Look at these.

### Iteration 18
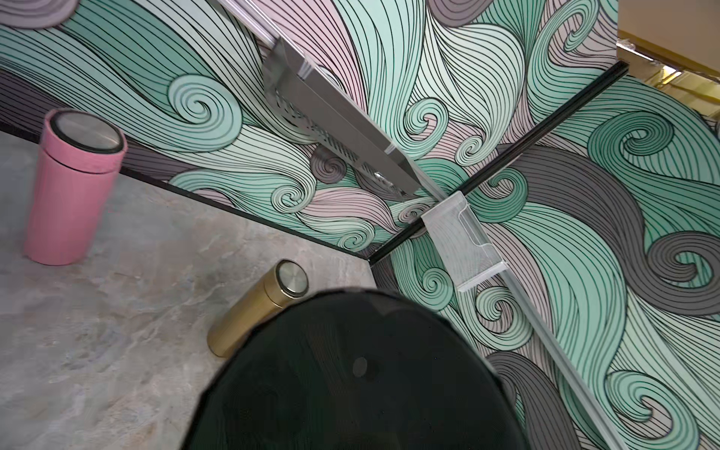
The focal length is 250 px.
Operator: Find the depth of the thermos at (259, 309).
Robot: Around 381 mm.

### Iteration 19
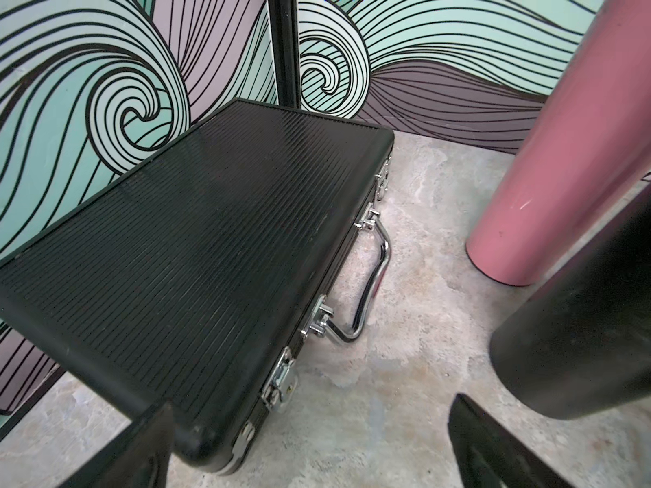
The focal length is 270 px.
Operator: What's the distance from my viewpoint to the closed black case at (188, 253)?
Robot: The camera is 185 mm from the closed black case at (188, 253).
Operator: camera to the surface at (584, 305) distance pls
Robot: I'd say 135 mm.
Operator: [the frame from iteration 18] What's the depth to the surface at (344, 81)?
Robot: Looks like 542 mm.
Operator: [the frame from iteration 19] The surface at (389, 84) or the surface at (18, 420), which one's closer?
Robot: It's the surface at (18, 420).
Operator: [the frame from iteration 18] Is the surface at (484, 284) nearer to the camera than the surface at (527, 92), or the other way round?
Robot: It's the surface at (527, 92).
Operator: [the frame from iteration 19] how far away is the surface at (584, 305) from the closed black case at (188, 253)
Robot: Just about 224 mm.
